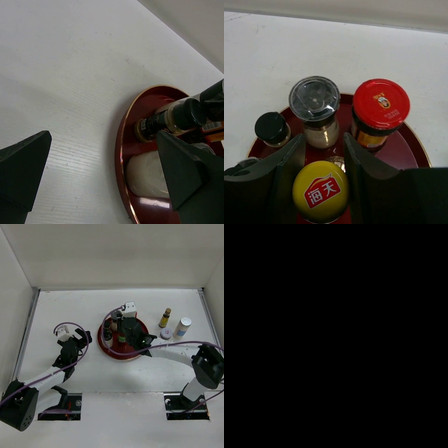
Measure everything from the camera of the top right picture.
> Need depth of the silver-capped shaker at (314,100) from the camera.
approx. 21.8 centimeters
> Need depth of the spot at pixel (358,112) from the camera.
approx. 20.9 centimeters
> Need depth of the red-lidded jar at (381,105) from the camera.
approx. 21.1 centimeters
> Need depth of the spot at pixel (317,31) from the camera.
approx. 46.6 centimeters
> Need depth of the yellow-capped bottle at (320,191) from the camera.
approx. 9.3 centimeters
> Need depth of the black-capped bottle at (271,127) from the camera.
approx. 23.1 centimeters
